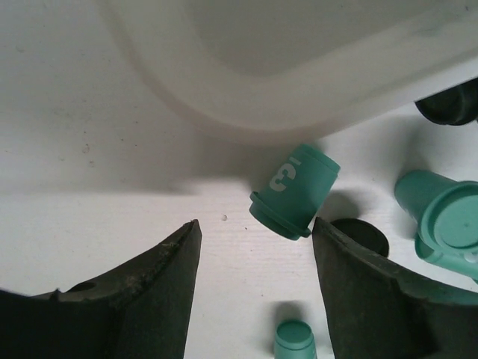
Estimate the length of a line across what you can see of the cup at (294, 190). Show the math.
Physical span ≈ 4.4 cm
Endpoints: (271, 229), (319, 151)
Span in the image = √((319 − 271)² + (229 − 151)²) = 92 px
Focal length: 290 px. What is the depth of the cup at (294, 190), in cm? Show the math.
Depth = focal length × physical span ÷ span in the image = 290 × 4.4 ÷ 92 = 13.9 cm
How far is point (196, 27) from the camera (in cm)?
13.5
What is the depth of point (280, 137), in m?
0.09
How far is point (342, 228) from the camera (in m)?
0.16
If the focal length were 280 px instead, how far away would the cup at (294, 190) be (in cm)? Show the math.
Depth = focal length × physical span ÷ span in the image = 280 × 4.4 ÷ 92 = 13.4 cm
